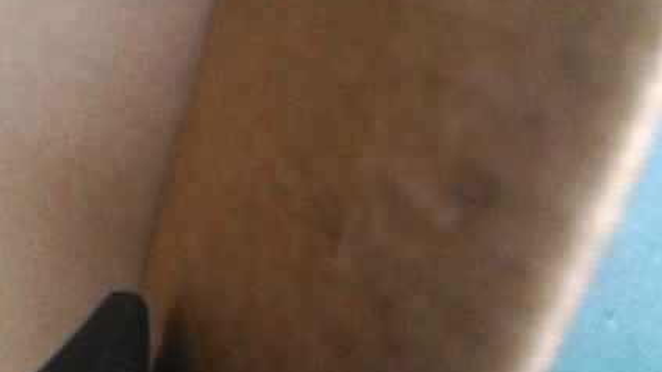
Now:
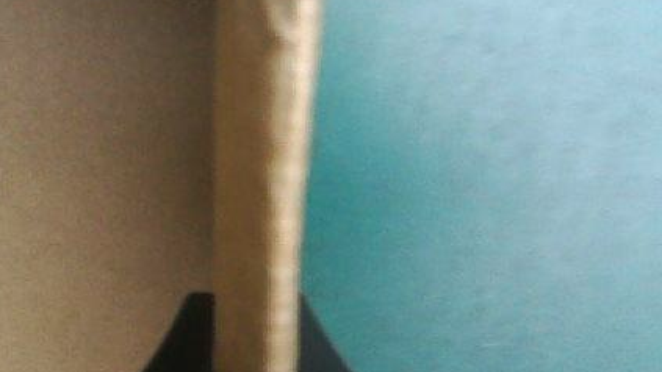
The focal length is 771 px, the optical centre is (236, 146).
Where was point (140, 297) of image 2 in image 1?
[160, 112]
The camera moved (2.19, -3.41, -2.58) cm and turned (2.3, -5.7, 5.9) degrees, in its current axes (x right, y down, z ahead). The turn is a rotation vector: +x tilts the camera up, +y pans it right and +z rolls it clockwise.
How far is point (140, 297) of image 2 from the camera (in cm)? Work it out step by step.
Match in image 1: (160, 112)
Lens distortion: small
Corrected for the turn = (160, 112) rotated by (-2.3, 5.7, -5.9) degrees = (235, 147)
Shift in y = 147 − 297 = -150 px
Pixels from centre = 147 − 146 = 1 px
Depth = (focal length × move down − pixels from centre × move ahead) ÷ shift = (771 × (-3.41) − 1 × (-2.58)) ÷ (-150) = (-2629.11 − (-2.58)) ÷ (-150) = -2626.53 ÷ (-150) = 17.5 cm
